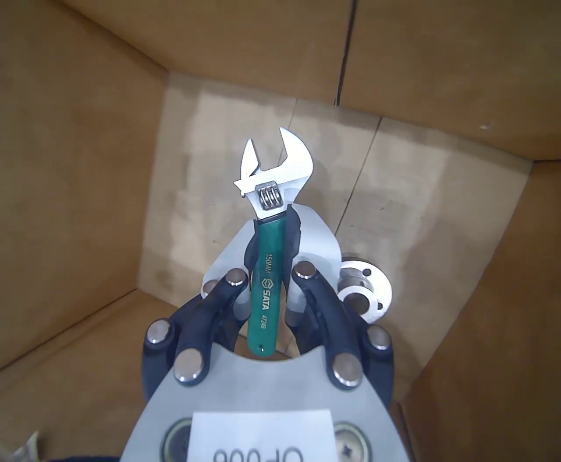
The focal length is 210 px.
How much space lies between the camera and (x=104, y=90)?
5.19 inches

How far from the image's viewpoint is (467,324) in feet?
0.485

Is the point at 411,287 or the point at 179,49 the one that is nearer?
the point at 179,49

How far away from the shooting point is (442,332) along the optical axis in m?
0.163

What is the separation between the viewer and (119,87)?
141mm

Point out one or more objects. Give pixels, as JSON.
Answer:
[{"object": "green-handled steel adjustable wrench", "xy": [268, 271]}]

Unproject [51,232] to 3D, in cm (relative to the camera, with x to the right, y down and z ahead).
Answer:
(-14.2, 0.4, 13.1)

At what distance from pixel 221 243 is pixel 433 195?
0.581 feet

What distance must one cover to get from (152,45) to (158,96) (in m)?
0.044

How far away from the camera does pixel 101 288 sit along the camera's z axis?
0.603 feet

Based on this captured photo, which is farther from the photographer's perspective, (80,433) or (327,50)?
(80,433)

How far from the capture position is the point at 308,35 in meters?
0.088

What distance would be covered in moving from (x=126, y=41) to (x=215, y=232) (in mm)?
154

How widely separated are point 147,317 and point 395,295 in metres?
0.227

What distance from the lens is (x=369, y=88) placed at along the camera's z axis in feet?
0.379

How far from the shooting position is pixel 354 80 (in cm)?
11.2

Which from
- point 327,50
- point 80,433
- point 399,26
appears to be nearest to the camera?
point 399,26

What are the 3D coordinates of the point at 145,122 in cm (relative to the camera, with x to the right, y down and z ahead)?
(-10.4, -8.6, 17.1)
